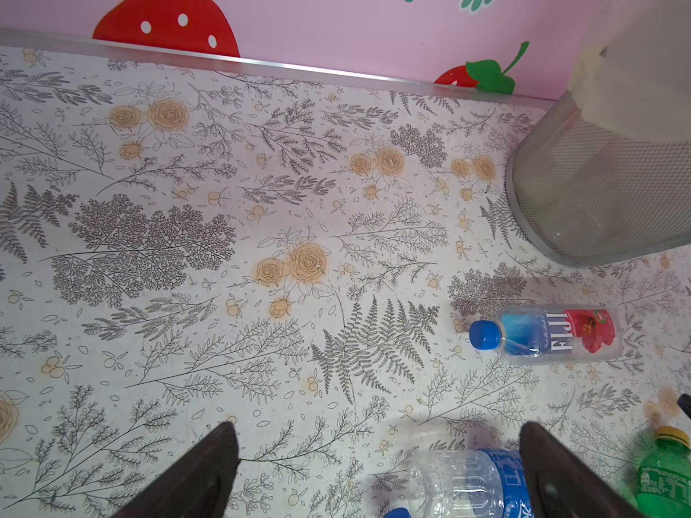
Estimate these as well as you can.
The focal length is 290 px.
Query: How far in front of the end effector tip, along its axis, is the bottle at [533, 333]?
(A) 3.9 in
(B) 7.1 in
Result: B
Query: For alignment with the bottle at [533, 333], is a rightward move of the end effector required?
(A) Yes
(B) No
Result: A
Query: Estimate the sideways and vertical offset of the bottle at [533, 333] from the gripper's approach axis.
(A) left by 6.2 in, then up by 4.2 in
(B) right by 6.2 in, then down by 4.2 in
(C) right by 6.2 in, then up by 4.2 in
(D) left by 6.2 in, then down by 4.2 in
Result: B
